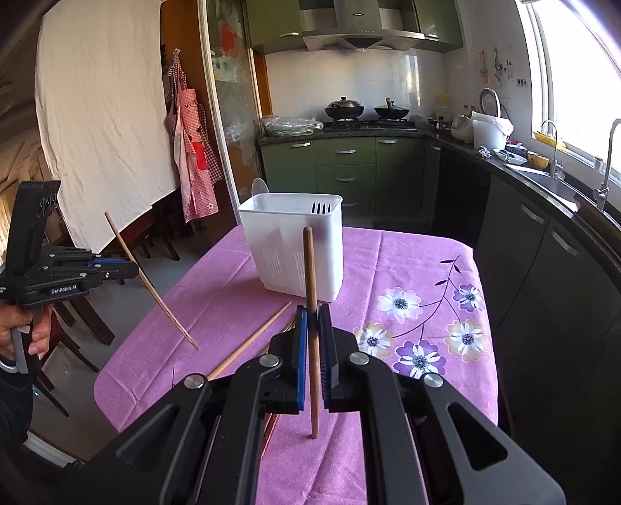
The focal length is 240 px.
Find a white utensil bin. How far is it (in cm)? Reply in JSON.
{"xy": [274, 220], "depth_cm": 30.9}
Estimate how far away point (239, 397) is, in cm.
6.3
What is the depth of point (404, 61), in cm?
152.2
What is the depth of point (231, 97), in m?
1.220
